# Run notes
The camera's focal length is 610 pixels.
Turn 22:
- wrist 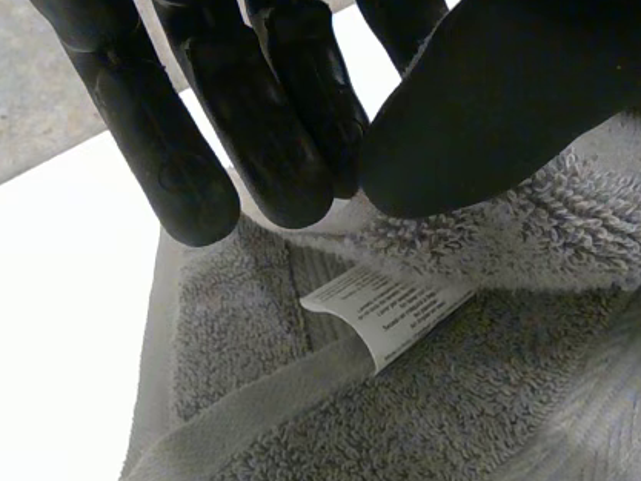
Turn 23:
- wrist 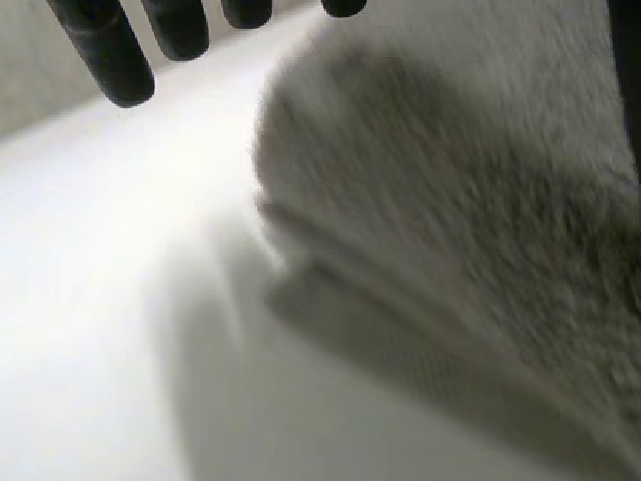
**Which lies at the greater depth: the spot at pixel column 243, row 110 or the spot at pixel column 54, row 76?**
the spot at pixel column 54, row 76

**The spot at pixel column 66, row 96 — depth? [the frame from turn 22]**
56.6 centimeters

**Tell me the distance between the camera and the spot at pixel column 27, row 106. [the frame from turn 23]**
61.6 centimeters

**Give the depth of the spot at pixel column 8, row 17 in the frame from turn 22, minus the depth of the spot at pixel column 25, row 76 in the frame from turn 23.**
-8.0 centimeters

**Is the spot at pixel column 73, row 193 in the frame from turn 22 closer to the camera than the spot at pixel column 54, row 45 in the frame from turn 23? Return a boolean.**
true

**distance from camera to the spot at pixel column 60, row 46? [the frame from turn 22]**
55.1 centimeters

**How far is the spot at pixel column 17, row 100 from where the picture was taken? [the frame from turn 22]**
54.9 centimeters

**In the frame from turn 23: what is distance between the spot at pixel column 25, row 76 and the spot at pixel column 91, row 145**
14.2 centimeters

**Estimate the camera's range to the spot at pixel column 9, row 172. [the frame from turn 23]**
54.0 centimeters

